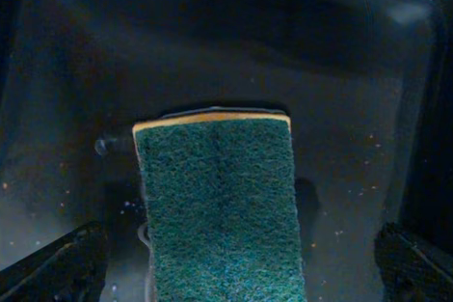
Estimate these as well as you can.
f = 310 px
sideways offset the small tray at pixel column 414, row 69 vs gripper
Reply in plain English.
The horizontal offset in the image from the tool tip to the small tray at pixel column 414, row 69 is 77mm right.

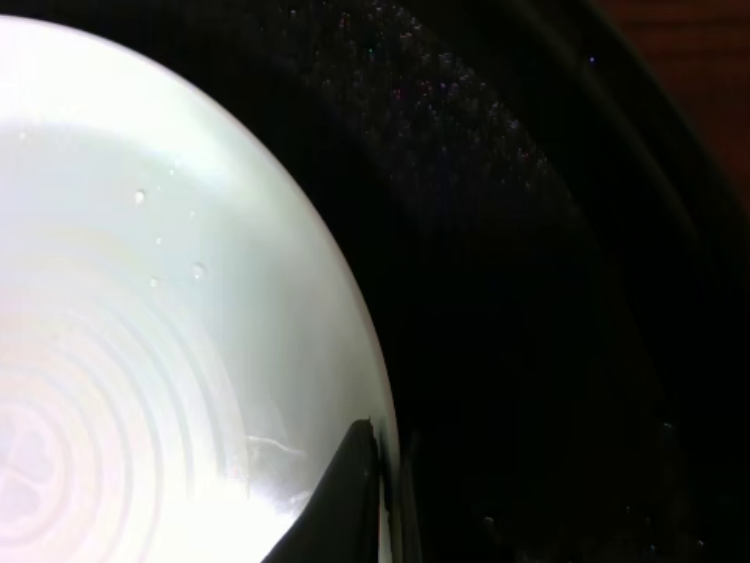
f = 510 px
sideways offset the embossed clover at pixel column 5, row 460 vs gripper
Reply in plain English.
The horizontal offset in the image from the tool tip to the embossed clover at pixel column 5, row 460 is 88mm left.

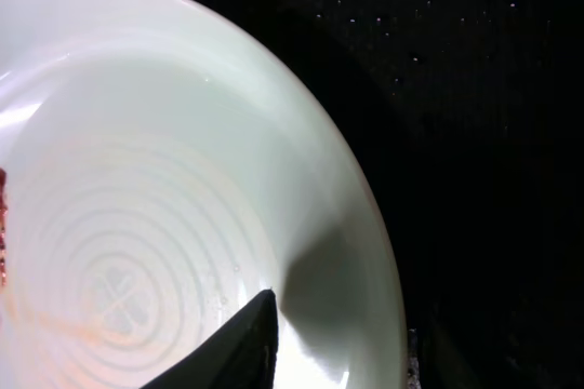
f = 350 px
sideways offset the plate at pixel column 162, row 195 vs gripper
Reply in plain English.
The horizontal offset in the image from the tool tip to the plate at pixel column 162, row 195 is 54mm left.

